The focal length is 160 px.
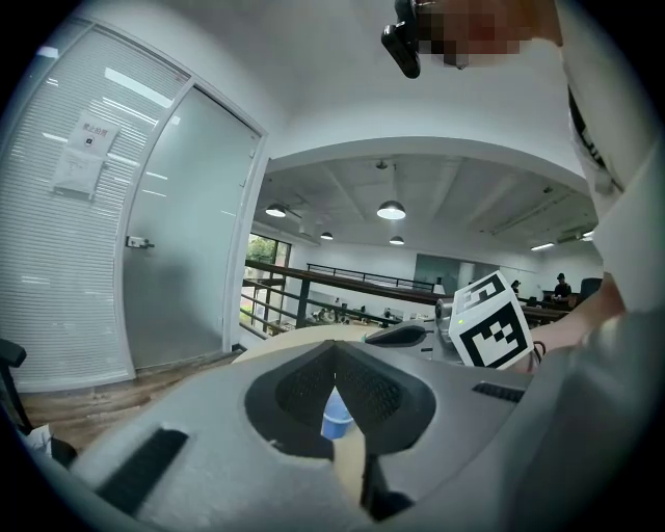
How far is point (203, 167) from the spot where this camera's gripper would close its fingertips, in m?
1.61

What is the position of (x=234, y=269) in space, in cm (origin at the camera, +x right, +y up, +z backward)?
(-95.1, -4.1, -135.9)

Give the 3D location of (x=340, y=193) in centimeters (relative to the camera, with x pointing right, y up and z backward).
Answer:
(19.8, 216.2, -448.6)

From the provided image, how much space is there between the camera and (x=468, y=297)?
0.14m

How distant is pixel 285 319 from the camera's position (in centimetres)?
629.5

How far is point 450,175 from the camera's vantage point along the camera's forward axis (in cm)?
284.8

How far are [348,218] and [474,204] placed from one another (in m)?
4.56

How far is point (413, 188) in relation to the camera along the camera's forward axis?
3.78 meters

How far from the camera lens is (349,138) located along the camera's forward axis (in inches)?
45.62

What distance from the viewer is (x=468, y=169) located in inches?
102.53

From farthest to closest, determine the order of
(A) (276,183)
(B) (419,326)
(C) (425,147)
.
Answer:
(A) (276,183), (C) (425,147), (B) (419,326)

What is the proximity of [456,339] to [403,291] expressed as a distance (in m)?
1.04

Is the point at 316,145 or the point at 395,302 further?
the point at 395,302

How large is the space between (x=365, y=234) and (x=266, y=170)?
5.20m

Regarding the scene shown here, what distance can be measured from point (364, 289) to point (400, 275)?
5605mm

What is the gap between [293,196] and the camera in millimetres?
4885

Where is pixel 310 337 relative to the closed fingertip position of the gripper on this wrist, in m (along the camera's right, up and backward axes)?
(-0.107, -0.249, -0.513)

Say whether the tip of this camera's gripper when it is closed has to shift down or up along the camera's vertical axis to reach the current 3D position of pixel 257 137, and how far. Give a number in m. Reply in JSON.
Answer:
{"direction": "up", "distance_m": 1.409}

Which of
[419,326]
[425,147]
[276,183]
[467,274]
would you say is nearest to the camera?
[419,326]

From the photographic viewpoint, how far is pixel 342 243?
6917 mm

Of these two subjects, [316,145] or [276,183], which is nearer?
[316,145]

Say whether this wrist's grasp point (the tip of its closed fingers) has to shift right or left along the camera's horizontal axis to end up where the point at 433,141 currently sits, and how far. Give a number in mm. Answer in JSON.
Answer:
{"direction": "right", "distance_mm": 791}

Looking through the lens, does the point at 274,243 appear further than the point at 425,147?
Yes

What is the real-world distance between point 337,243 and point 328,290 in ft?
6.96

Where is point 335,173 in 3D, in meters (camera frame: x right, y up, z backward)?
(0.035, 2.323, -3.610)

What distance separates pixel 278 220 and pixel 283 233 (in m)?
0.51

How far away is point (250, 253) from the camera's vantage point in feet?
17.06
